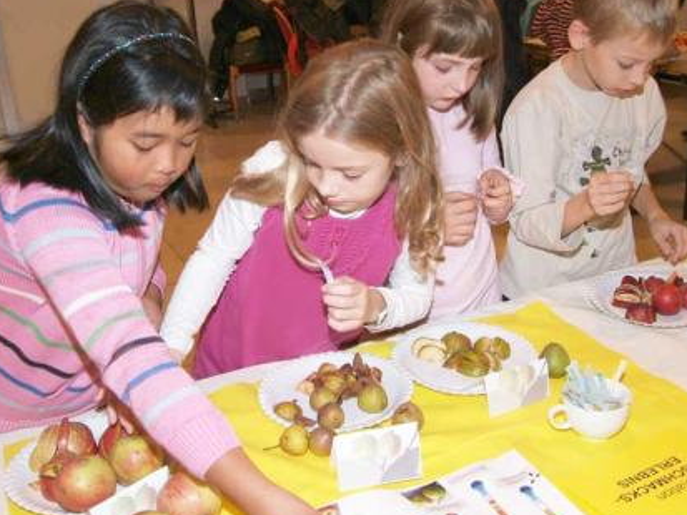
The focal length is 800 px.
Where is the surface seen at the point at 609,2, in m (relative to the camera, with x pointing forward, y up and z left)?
(1.84, 0.59, -0.61)

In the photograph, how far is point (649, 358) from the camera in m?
1.60

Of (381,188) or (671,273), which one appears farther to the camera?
(671,273)

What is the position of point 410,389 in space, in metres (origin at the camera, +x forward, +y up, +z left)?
(1.47, -0.24, -0.12)

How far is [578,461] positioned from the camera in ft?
4.27

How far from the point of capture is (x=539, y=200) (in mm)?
1980

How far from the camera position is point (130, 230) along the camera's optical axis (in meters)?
1.42

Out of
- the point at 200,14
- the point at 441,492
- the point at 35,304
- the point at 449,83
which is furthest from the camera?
the point at 200,14

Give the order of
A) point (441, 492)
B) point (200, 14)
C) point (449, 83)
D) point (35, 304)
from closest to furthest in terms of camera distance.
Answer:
point (441, 492)
point (35, 304)
point (449, 83)
point (200, 14)

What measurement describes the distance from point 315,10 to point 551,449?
595 cm

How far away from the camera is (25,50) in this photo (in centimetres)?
700

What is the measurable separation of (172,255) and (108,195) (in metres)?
3.13

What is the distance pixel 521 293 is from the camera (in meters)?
2.18

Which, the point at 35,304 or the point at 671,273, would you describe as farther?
the point at 671,273

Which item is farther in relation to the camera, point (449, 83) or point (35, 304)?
point (449, 83)

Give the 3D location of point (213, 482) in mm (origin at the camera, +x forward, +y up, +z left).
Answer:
(1110, -312, 179)

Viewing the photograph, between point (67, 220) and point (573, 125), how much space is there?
128cm

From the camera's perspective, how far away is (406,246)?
173cm

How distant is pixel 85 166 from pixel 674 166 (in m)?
5.19

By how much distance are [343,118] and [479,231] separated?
68cm

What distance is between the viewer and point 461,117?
1929mm

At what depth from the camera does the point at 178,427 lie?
1.11 meters

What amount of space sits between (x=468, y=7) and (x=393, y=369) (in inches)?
30.7
